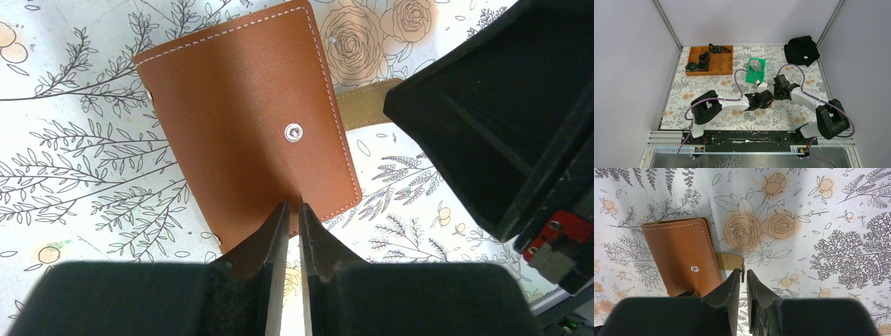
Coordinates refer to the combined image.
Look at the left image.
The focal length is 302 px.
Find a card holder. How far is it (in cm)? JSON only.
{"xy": [231, 105], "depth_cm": 12.8}
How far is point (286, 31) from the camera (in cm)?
12.6
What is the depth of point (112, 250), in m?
0.144
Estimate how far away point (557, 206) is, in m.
0.074
